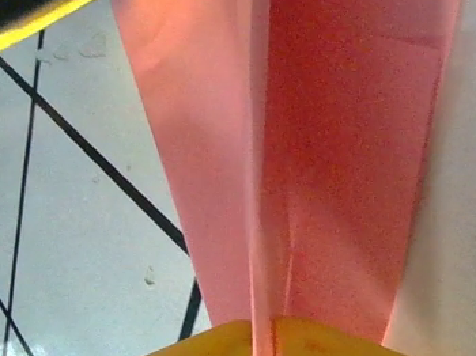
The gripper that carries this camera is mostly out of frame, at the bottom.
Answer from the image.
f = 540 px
- the paper plane at (348, 21) axial distance ahead of gripper: 2 cm
- end effector aim correction toward the paper plane at (348, 21): right by 1 cm; up by 5 cm
